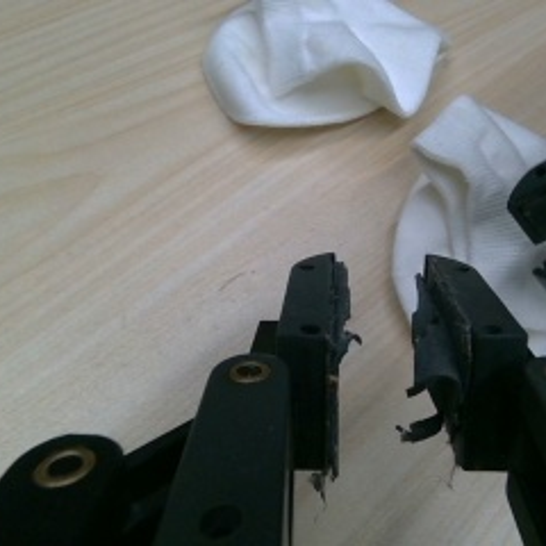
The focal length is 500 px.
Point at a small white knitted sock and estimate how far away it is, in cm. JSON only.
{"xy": [312, 62], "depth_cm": 17.4}
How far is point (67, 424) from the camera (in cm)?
12.2
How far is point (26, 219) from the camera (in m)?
0.150
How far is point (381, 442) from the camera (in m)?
0.130
